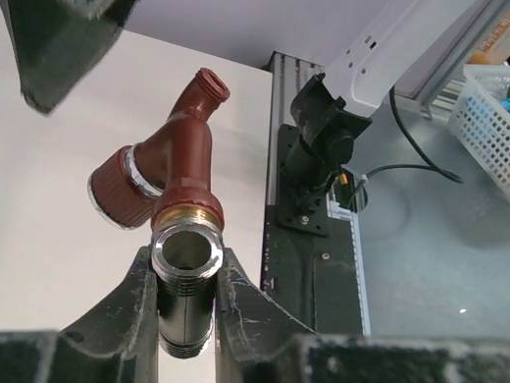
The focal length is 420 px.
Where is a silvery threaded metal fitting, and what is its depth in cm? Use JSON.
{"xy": [187, 246], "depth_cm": 13.2}
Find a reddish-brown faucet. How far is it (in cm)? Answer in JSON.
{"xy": [150, 180], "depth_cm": 20.6}
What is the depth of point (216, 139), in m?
0.623
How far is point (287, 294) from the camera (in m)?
0.485
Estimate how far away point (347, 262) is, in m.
0.528
